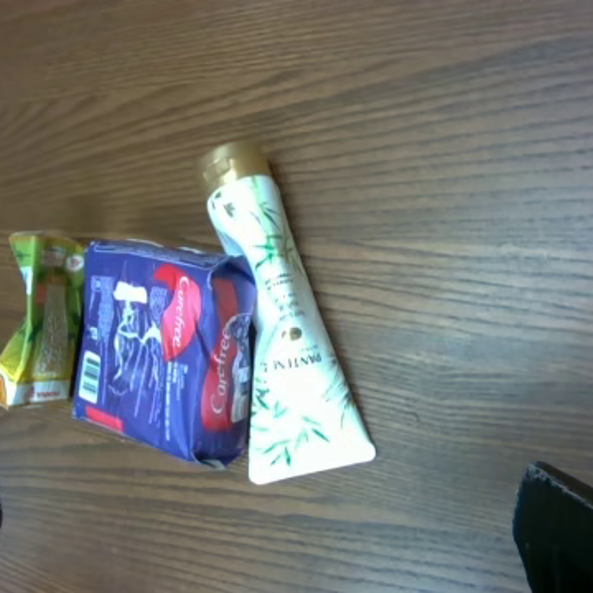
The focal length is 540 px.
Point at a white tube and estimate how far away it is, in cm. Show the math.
Location: (308, 429)
Endpoints: (242, 142), (313, 471)
Apparent span = sqrt((313 - 242)^2 + (471 - 142)^2) = 337 px
True span: about 21.0 cm
Depth = focal length * true span / apparent span = 540 * 21.0 / 337 = 33.6 cm
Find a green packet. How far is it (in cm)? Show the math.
Location: (30, 378)
Endpoints: (25, 403), (49, 234)
Apparent span = sqrt((49 - 25)^2 + (403 - 234)^2) = 171 px
True span: about 12.8 cm
Depth = focal length * true span / apparent span = 540 * 12.8 / 171 = 40.4 cm
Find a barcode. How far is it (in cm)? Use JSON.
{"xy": [91, 361], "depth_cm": 35.8}
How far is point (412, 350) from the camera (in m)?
0.323
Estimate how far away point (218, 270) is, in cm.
31.1
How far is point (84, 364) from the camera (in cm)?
36.4
